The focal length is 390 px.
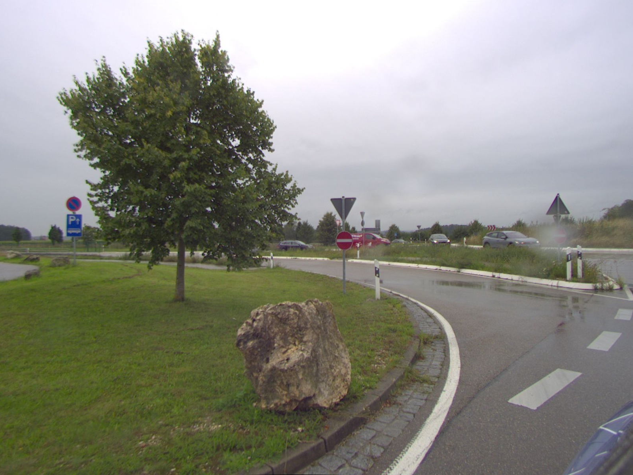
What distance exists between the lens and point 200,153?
7.51m

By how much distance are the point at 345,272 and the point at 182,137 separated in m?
15.3

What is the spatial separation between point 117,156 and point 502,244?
918 inches

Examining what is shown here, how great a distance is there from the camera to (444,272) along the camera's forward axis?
18756 mm

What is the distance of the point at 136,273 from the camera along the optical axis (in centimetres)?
1406

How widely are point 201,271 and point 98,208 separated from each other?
41.9 feet

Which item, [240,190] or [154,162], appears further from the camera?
[240,190]

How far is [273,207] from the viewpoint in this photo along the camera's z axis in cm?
930

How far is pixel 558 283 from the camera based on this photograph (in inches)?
544

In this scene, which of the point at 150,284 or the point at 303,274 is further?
the point at 303,274

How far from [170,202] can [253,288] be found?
6.41 metres

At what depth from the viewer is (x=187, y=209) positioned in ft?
22.8

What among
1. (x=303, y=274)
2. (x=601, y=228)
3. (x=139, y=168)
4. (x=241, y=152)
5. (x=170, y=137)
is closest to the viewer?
(x=170, y=137)

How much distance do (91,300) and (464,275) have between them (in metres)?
14.3

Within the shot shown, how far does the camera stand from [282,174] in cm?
958

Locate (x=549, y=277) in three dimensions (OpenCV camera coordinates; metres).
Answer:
(8.24, 1.37, 14.38)

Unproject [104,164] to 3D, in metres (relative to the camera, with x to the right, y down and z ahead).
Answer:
(-4.03, -1.34, 7.24)

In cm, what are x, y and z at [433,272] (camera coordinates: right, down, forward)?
(556, 159, 1905)

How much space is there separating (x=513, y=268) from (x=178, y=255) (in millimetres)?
13545

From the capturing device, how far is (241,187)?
8129 millimetres

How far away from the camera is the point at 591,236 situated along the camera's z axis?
32970 mm

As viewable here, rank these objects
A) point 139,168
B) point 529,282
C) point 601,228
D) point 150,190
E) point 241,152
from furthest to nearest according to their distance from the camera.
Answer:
point 601,228, point 529,282, point 241,152, point 139,168, point 150,190

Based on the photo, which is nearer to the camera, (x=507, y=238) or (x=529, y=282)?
(x=529, y=282)
